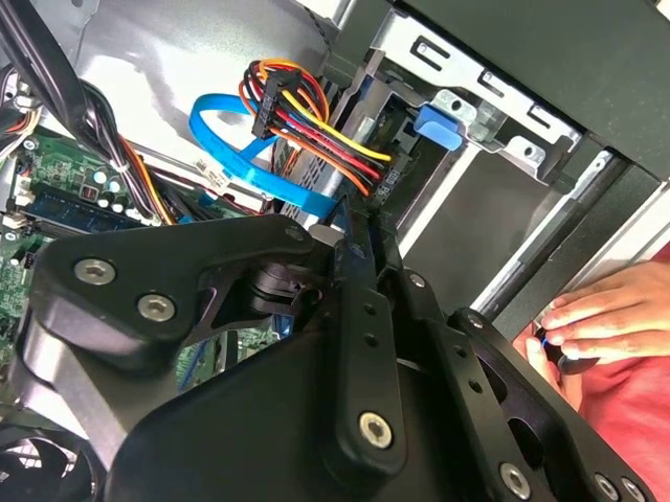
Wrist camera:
### So how far away from us is the multicoloured power lead @ (313, 126) in this picture? Give it in mm. Digits only.
143

### Are the camera and the spot at pixel (314, 392) separated by more than 50 mm? Reply YES or NO.
YES

### Using depth, how far is the multicoloured power lead @ (313, 126) from the spot at pixel (192, 274)? Give it in mm. Digits only.
79

### Does the spot at pixel (79, 334) lie beyond 30 mm of the camera? Reply YES or NO.
YES

### Distance from camera to the spot at pixel (192, 274): does it exceed 50 mm? Reply YES or NO.
YES

### Looking at this photo, what's the depth of the spot at pixel (556, 255)? Give it in mm. Digits only.
164

### Estimate the camera's range to the spot at pixel (363, 163). Give it in mm. Digits only.
150

### Under 390 mm from the camera, the spot at pixel (543, 195)? Reply YES or NO.
YES

